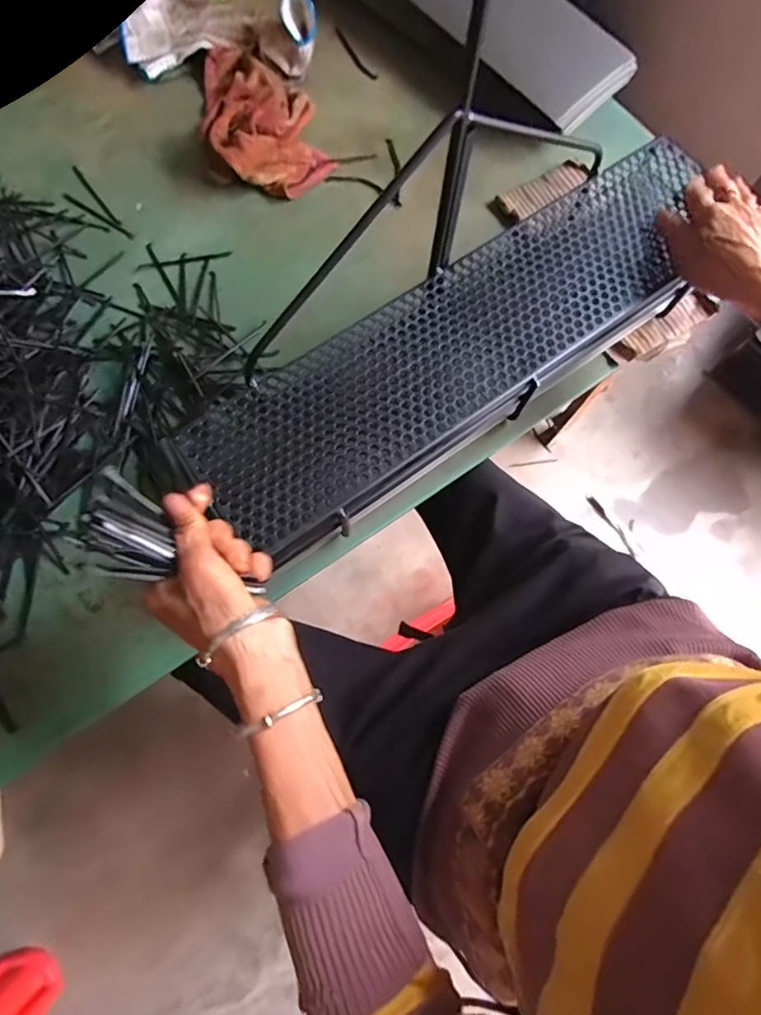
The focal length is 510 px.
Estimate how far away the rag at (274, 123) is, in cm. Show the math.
Endpoints: (205, 55), (327, 177)
Real size ~ 21.2 cm
Apparent size = sqrt((327 - 205)**2 + (177 - 55)**2) = 173 px
Depth = focal length * real size / apparent size = 510 * 21.2 / 173 = 62.5 cm
